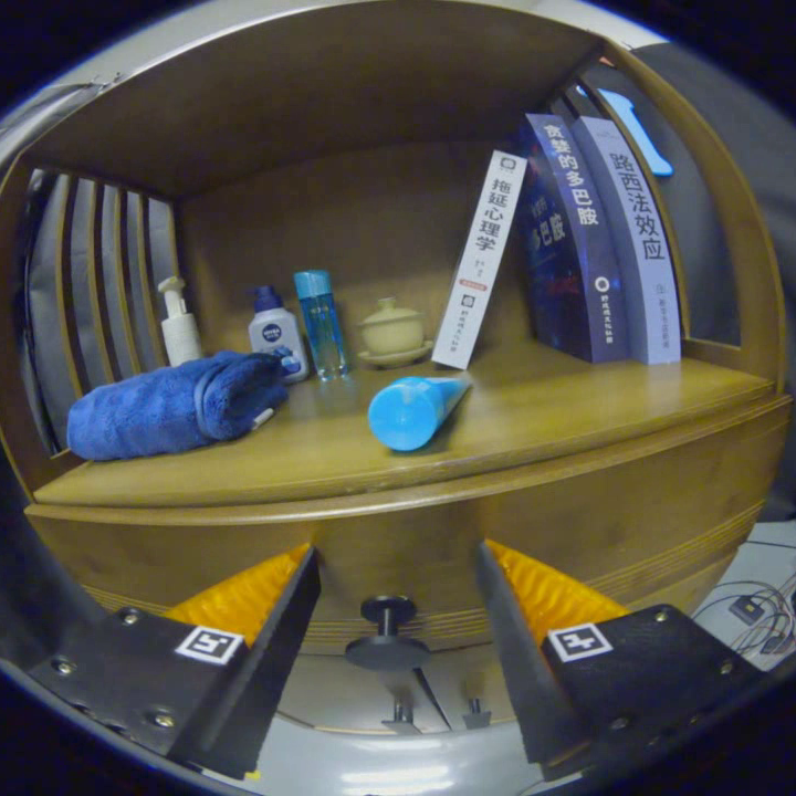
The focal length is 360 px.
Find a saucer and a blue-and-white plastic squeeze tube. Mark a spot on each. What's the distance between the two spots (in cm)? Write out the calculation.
Saucer: at (388, 360), depth ≈ 36.8 cm
Blue-and-white plastic squeeze tube: at (408, 410), depth ≈ 15.0 cm
Gap across the image ≈ 6.3 cm
Depth gap = 36.8 − 15.0 = 21.8 cm
Straight-line distance = √(gap across the image² + depth gap²) = √(6.3² + 21.8²) = 22.7 cm
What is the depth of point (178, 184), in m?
0.328
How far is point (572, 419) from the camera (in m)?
0.161
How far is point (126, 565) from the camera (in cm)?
14.8
